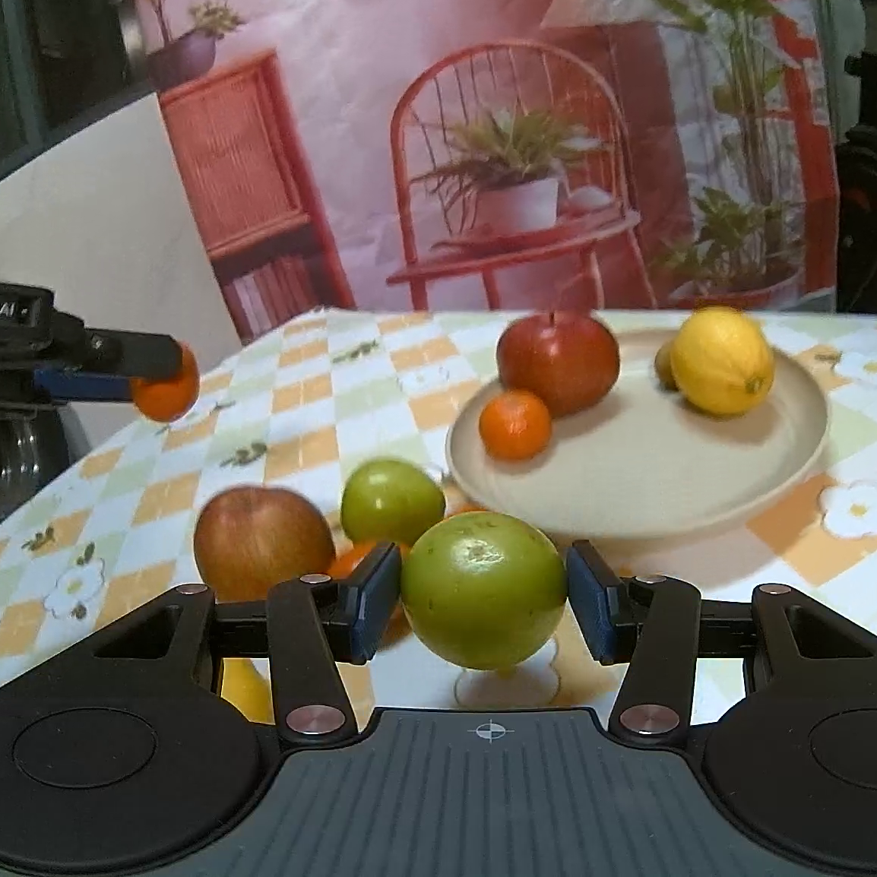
Suppose both were swapped for identical balls at the same spots. Which ball would appear larger, the yellow lemon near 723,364 or the green fruit near 482,580?
the green fruit
Which side edge of the image is the yellow lemon not close to, left or right?
left
In a coordinate system for this image where y increases upward, would the green fruit near 482,580 get a higher y value than the red apple?
no
Looking from the camera, where would a wedge on the yellow lemon stop it from drifting sideways into the green fruit near 482,580, right or left?
left
Were the two exactly the same model, which would appear bigger in this gripper's view, the green fruit near 482,580 or the red apple?
the green fruit
